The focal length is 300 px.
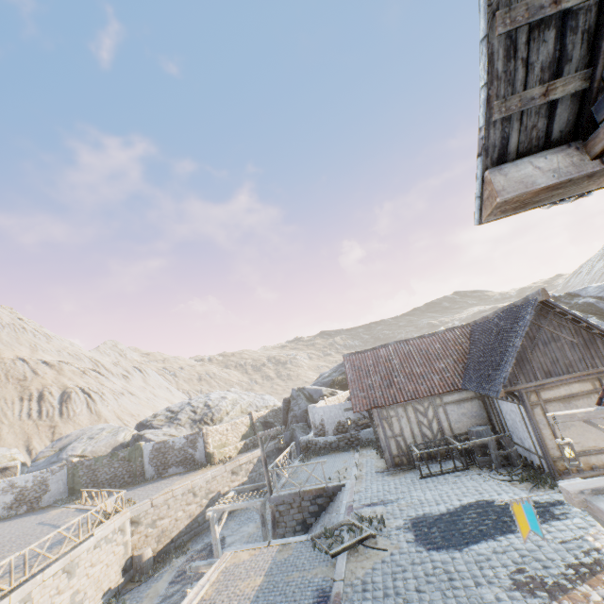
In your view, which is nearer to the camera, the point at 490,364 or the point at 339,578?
the point at 339,578

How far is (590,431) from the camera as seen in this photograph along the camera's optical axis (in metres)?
10.0

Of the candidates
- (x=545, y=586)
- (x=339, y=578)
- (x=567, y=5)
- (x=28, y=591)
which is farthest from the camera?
(x=28, y=591)

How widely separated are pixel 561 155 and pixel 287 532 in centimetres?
1770

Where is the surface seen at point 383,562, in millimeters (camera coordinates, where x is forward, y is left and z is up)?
(7988, -2159, -6902)

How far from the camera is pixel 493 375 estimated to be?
11.6 metres

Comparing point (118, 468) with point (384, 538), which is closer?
point (384, 538)

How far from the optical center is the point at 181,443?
27.4m

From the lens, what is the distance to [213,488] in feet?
75.9

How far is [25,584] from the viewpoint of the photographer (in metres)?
11.9

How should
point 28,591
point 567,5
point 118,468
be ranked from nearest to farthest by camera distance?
point 567,5 → point 28,591 → point 118,468

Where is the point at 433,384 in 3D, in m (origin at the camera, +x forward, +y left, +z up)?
(15.29, -6.67, -4.18)

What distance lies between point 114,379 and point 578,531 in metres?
84.0

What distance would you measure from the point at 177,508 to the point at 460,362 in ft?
67.8

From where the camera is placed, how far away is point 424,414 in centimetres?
1484

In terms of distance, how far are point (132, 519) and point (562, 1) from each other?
2551 cm

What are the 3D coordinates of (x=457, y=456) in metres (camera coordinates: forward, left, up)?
(13.32, -6.85, -6.81)

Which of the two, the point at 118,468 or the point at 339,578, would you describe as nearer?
the point at 339,578

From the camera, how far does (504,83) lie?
1.87 m

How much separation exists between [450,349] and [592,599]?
1197cm

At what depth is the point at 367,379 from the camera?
16891 millimetres

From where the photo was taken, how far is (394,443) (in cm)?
1488

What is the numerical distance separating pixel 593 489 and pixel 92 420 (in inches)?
2540
